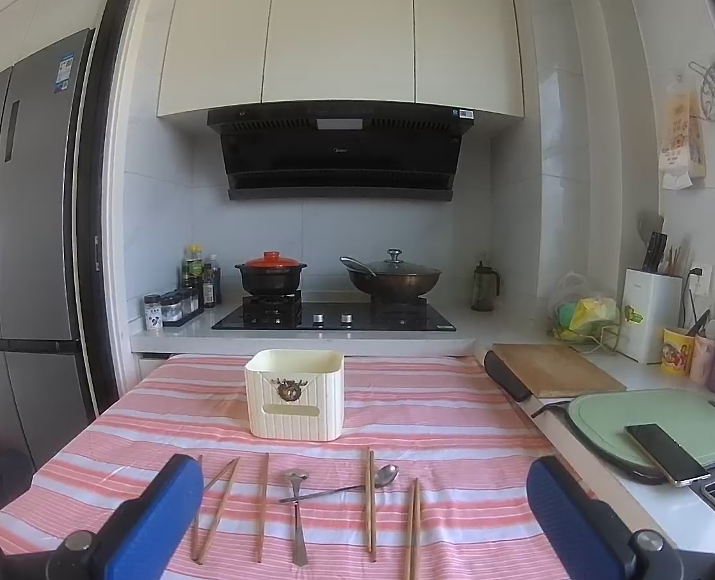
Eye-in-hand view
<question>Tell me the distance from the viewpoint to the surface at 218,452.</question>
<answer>That's 56.7 centimetres.</answer>
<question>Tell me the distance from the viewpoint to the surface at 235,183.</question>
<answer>That's 146.1 centimetres.</answer>
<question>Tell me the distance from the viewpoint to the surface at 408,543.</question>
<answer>That's 37.9 centimetres.</answer>
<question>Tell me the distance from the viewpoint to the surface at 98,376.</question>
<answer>That's 99.1 centimetres.</answer>
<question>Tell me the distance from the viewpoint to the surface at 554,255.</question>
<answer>That's 112.5 centimetres.</answer>
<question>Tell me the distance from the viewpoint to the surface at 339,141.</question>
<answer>That's 136.6 centimetres.</answer>
